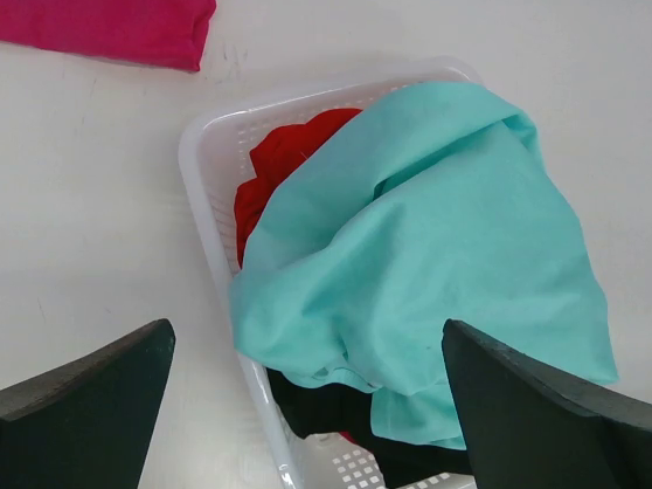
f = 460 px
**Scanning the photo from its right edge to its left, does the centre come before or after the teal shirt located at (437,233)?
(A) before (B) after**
B

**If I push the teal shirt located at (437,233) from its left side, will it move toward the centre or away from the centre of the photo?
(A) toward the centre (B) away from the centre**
B

